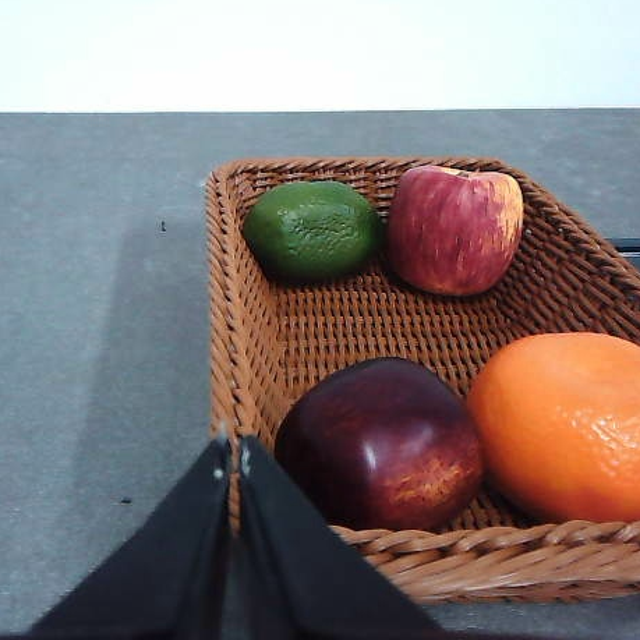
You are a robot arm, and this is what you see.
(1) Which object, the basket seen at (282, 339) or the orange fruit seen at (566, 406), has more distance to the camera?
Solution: The basket
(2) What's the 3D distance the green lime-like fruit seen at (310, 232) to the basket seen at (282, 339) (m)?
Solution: 0.063 meters
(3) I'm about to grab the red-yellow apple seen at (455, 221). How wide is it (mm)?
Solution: 69 millimeters
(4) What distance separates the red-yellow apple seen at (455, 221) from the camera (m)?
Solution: 0.330 meters
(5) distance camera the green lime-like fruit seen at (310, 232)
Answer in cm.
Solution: 35.0 centimeters
